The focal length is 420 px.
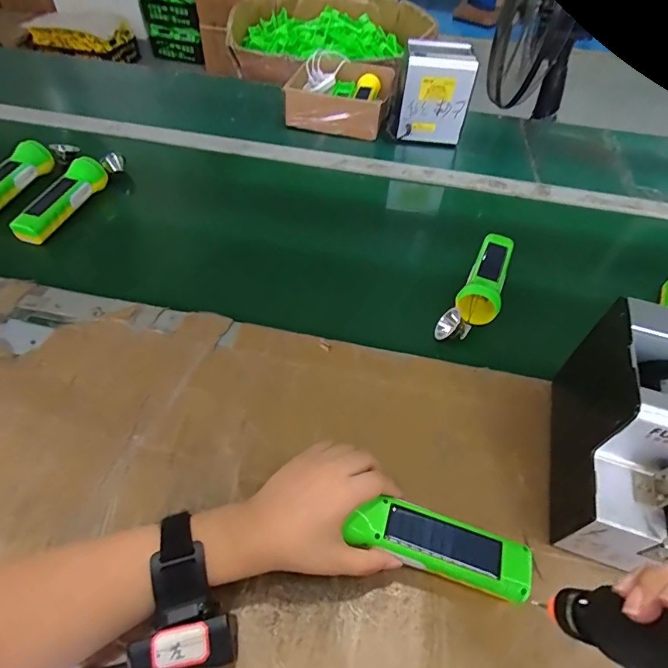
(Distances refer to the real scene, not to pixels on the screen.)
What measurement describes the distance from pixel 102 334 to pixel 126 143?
1.821 feet

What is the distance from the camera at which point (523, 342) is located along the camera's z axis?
1087mm

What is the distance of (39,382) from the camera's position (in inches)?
17.43

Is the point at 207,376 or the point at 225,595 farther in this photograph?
the point at 207,376

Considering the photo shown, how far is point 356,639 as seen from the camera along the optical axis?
0.318 metres

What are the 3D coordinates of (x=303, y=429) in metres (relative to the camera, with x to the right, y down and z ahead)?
(-0.031, 0.098, 0.431)

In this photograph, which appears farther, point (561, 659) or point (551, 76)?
point (551, 76)

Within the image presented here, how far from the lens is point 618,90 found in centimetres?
97.7

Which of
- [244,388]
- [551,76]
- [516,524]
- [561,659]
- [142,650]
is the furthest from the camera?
[551,76]

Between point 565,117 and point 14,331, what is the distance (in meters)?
1.251

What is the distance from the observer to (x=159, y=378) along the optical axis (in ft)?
1.510

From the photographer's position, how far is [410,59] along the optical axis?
720 mm

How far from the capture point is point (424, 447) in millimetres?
420

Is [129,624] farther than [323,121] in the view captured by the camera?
No

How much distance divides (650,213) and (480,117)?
1.335 ft

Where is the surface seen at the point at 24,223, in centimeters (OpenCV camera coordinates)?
(-42.1, -15.0, 56.8)

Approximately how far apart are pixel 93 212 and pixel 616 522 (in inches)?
30.37

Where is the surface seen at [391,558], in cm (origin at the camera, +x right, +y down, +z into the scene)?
(4.5, 17.6, 32.6)

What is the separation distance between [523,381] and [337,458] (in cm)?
24.8

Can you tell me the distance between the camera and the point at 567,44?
0.961m

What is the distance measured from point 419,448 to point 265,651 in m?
0.213

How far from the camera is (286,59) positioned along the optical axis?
3.589ft

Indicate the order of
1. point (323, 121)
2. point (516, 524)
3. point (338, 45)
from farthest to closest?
point (338, 45), point (323, 121), point (516, 524)
